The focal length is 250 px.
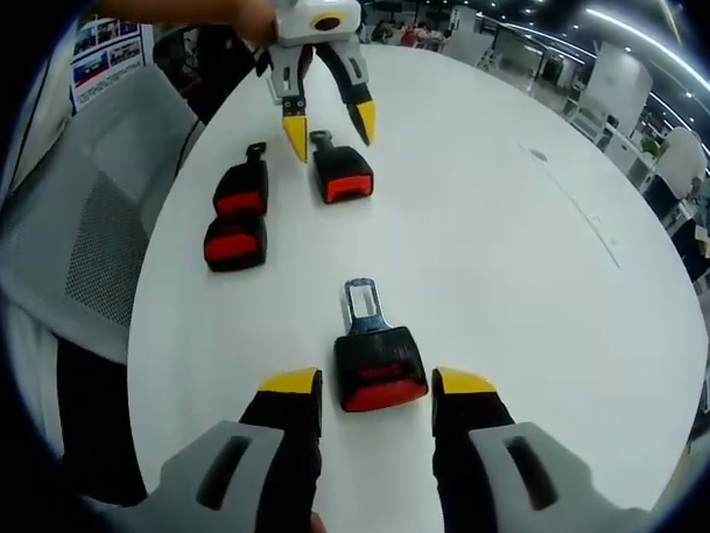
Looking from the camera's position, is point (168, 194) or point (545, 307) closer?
point (545, 307)

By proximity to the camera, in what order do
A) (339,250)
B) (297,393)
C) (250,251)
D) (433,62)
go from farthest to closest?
(433,62) > (339,250) > (250,251) > (297,393)

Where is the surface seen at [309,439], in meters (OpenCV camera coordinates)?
(-0.015, 0.056, 0.065)

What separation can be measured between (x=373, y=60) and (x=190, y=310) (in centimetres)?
95.8

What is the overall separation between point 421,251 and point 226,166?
0.276m

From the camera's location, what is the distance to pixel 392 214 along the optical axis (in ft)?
0.788

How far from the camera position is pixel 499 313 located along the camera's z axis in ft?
0.592

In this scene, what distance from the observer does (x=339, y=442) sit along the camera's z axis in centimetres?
12.5

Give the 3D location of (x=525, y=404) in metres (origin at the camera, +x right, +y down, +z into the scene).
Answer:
(0.129, 0.106, 0.134)

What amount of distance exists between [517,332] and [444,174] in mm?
215

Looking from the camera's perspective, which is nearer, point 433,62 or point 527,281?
point 527,281

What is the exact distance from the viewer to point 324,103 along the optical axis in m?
0.409

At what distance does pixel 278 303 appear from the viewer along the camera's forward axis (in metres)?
0.179

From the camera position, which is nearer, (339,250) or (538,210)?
(339,250)

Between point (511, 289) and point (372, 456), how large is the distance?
0.594ft

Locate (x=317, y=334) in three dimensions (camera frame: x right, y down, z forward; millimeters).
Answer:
(-26, 47, 167)

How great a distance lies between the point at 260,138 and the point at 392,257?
29.3cm

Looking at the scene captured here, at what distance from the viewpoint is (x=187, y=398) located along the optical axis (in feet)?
0.424

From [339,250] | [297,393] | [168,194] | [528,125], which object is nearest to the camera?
[297,393]

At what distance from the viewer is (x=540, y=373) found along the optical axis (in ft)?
0.483

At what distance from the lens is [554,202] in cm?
28.9

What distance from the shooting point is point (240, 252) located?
0.179 metres

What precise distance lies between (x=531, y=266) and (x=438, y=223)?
4.38 inches
